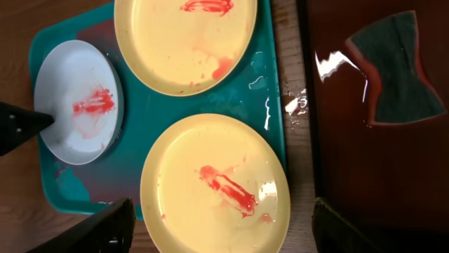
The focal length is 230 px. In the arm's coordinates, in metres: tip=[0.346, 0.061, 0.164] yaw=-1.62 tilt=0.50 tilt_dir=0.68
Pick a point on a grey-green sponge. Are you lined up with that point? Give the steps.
Grey-green sponge: pixel (400, 67)
Where the gripper would land: (272, 152)
Offset right in the image ≈ 0.111 m
Offset up in the image ≈ 0.082 m
Image right, in the arm's axes = (cos(yaw), sin(yaw)) = (cos(-1.62), sin(-1.62)) = (-0.049, -0.999)
Image up, in the arm's axes = (-sin(yaw), cos(yaw)) = (0.999, -0.049)
Move = offset right × image right + offset up × image up = 0.111 × (-0.049, -0.999) + 0.082 × (0.999, -0.049) = (0.076, -0.115) m
Target = tip + move = (0.346, 0.061) + (0.076, -0.115) = (0.422, -0.054) m
Length of the move = √(0.076² + (-0.115)²) = 0.138 m
Lined up (within 0.02 m)? 0.138 ≥ 0.02, so no
